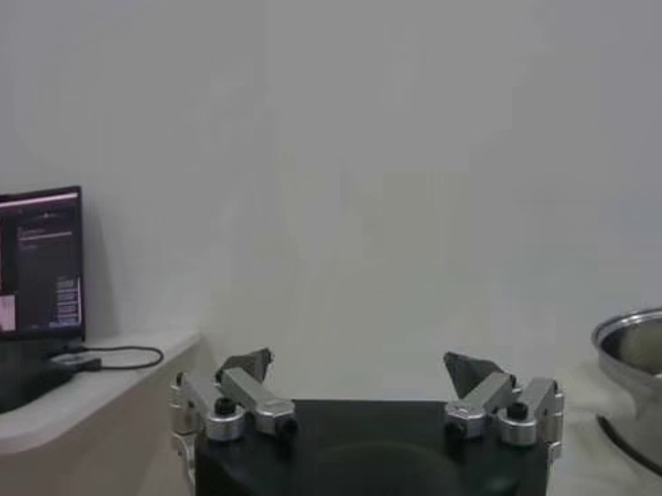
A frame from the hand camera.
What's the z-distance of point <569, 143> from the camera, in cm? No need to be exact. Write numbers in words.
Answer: sixty-four centimetres
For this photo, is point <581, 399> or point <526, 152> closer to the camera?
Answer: point <581, 399>
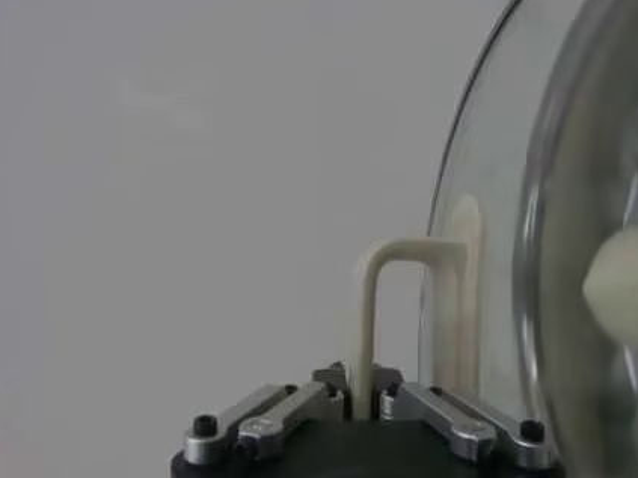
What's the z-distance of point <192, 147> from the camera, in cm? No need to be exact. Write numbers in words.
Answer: fifty-five centimetres
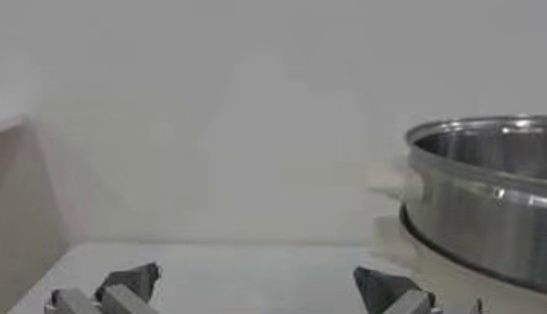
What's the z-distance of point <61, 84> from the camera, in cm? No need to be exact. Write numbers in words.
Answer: seventy-three centimetres
